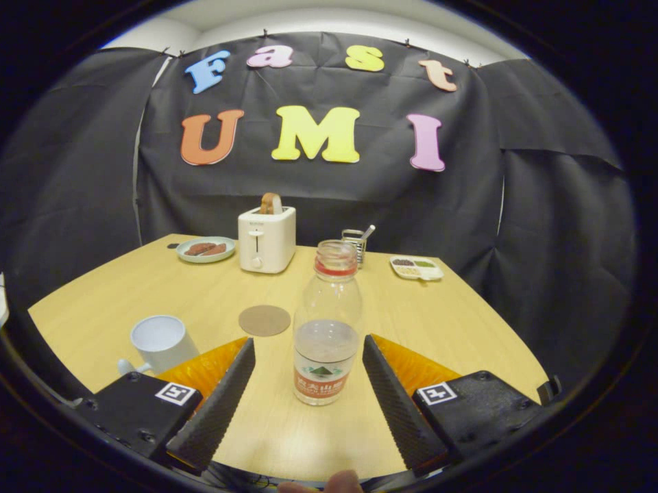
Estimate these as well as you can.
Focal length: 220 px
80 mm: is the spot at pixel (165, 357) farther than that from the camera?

Yes.

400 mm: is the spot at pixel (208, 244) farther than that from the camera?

Yes.

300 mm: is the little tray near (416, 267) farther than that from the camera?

Yes.

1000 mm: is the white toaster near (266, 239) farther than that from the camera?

No.

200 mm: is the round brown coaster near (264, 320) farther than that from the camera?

Yes.

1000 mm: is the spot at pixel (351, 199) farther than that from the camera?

No.

